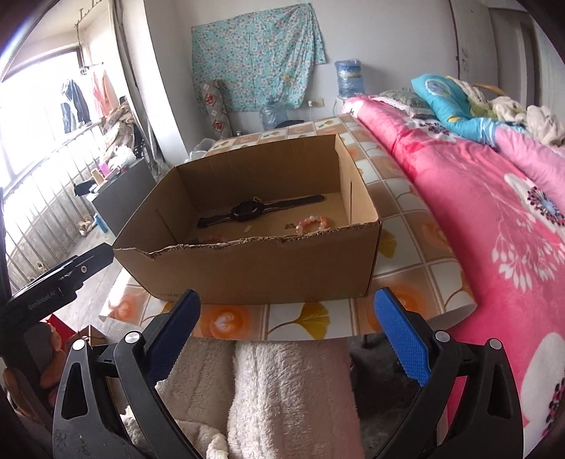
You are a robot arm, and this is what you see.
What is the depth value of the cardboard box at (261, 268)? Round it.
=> 8 inches
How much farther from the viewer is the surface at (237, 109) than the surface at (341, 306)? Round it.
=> 68 inches
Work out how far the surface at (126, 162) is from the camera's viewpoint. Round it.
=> 51 inches
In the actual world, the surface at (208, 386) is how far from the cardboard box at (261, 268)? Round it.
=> 8 inches
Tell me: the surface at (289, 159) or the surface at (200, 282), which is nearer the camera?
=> the surface at (200, 282)
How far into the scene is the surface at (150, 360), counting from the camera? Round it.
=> 2 inches
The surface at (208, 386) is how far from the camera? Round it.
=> 9 inches
